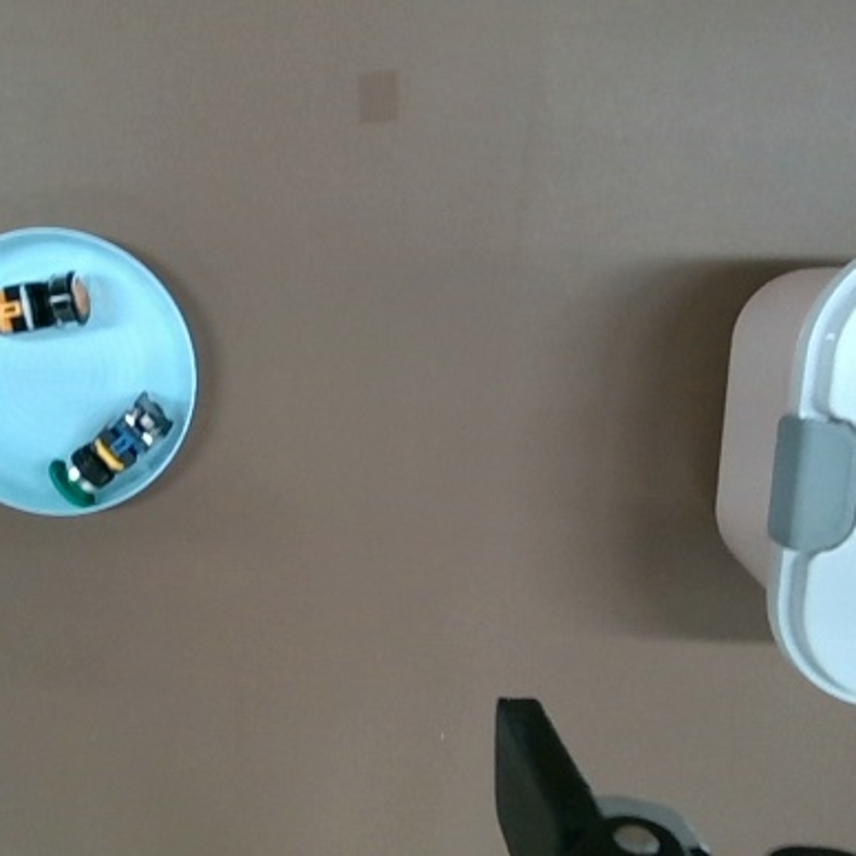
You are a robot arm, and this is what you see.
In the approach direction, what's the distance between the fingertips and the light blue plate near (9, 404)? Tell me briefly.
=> About 403 millimeters, forward only.
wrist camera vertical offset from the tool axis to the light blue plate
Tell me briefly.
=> 19 millimeters up in the wrist view.
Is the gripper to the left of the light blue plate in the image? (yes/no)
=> No
